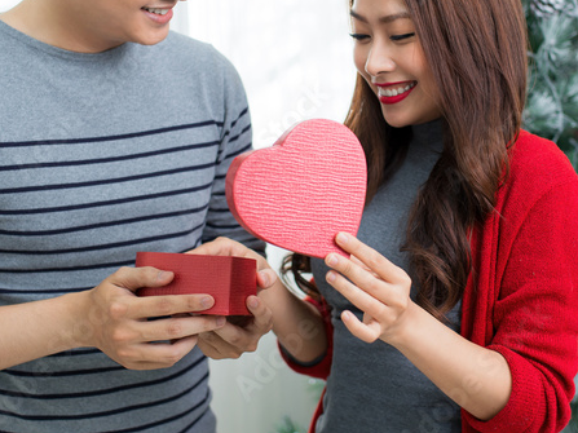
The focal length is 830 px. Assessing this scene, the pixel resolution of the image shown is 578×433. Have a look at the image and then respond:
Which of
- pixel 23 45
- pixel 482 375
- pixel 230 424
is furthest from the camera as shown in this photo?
pixel 230 424

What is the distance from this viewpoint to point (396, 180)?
4.17 feet

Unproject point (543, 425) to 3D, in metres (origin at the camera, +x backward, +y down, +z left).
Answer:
(-1.08, 0.27, -0.33)

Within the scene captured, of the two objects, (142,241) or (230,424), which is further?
(230,424)

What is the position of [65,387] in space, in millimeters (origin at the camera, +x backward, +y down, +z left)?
(-1269, 246, 321)

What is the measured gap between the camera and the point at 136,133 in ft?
4.14

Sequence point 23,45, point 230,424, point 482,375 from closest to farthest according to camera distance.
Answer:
point 482,375, point 23,45, point 230,424

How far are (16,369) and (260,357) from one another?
4.36 feet

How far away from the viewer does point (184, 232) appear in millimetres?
1319

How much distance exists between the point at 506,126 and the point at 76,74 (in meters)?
0.63

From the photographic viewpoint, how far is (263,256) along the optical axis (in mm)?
1420

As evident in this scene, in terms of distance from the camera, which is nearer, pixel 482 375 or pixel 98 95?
pixel 482 375

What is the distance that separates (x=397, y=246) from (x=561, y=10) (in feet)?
3.04

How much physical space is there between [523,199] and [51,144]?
0.66 metres

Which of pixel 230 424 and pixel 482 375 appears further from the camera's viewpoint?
pixel 230 424

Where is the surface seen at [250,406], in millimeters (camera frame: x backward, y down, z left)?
(-2544, 562, 109)

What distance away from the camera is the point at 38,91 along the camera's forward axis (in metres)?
1.21

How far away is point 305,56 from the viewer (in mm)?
2529

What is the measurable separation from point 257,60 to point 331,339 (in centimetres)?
128

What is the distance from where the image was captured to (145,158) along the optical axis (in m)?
1.27

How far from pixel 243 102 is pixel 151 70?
18 cm

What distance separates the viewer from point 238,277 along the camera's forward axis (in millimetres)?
1086

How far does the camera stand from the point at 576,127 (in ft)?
6.11
